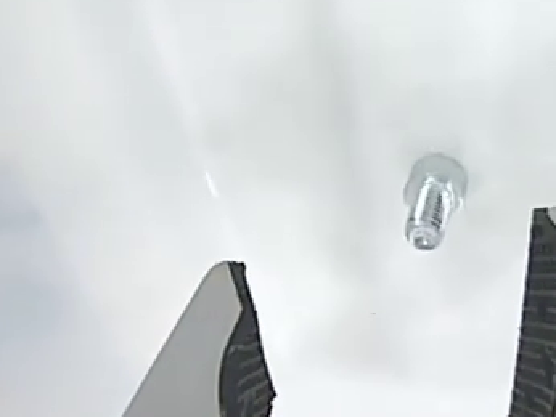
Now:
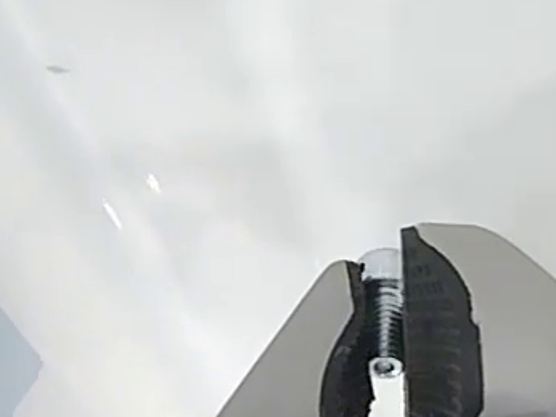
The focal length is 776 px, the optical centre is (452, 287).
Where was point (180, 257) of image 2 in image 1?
[237, 176]
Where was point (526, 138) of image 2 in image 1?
out of view
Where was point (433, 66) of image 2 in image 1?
out of view
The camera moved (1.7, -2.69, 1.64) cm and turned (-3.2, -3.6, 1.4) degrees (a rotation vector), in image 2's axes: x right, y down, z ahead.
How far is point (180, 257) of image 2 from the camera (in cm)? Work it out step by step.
In image 1: (237, 176)
Lens distortion: small
With the camera's turn undone = (237, 176) rotated by (3.2, 3.6, -1.4) degrees = (284, 138)
Disparity in y = 138 − 257 = -119 px
Pixels from centre = 138 − 287 = -149 px
Depth = (focal length × move down − pixels from centre × move ahead) / disparity = (776 × (-2.69) − (-149) × 1.64) / (-119) = (-2087.44 − (-244.36)) / (-119) = -1843.08 / (-119) = 15.5 cm
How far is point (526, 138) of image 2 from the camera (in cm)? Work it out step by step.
In image 1: out of view, so can't triangulate
Depth ≈ 11.9 cm
